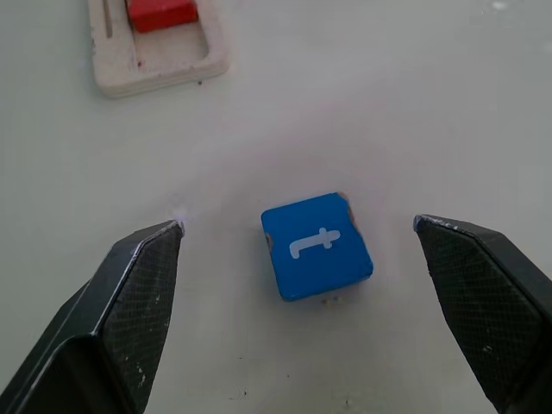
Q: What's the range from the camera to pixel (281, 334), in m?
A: 0.113
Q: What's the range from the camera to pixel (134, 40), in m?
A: 0.173
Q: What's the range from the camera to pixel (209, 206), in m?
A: 0.135
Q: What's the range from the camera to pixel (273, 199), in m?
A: 0.135
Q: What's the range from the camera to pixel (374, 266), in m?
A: 0.119
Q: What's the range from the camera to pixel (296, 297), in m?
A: 0.109
